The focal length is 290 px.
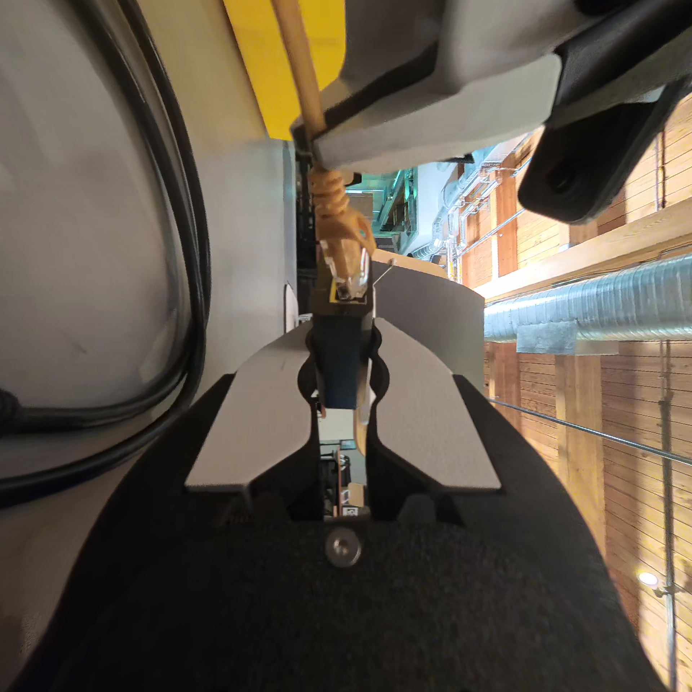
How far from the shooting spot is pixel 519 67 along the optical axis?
0.061 m

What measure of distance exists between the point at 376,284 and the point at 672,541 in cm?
351.5

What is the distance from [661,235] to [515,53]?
278.0cm

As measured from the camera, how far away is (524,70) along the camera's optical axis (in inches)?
2.43

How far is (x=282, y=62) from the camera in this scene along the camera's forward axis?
0.232 meters

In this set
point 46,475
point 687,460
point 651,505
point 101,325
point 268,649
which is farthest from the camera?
point 651,505

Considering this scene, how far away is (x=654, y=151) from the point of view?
240.8 cm

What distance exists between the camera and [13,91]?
0.214 feet

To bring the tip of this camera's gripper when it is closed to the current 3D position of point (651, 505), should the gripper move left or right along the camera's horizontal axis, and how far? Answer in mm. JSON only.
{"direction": "right", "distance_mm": 2625}

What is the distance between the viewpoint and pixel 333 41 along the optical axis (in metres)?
0.211

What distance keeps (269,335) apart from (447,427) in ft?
0.938

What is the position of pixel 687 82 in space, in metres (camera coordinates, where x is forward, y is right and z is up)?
(0.109, 0.129, 0.099)

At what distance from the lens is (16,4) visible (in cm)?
6.6

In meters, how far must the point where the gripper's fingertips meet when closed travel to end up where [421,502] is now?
0.095

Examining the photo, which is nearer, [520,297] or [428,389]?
[428,389]

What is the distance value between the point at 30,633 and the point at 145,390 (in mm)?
66

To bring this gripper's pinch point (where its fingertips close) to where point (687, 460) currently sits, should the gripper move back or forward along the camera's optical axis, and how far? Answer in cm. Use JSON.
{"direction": "forward", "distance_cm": 162.5}

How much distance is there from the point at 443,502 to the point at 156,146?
0.154 metres

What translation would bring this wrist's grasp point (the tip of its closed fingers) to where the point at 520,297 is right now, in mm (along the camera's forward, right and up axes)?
(2752, 1739, 470)

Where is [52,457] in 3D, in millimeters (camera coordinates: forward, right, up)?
(73, -74, -28)

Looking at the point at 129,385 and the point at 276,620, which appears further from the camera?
the point at 129,385

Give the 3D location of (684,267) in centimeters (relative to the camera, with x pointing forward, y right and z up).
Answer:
(152.4, 177.7, 41.3)

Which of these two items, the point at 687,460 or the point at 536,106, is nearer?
the point at 536,106

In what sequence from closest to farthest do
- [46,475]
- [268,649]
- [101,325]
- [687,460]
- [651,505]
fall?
[268,649] → [46,475] → [101,325] → [687,460] → [651,505]

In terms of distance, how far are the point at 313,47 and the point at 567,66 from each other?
0.234 m

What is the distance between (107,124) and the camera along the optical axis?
9.4cm

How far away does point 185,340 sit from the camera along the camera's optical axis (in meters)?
0.140
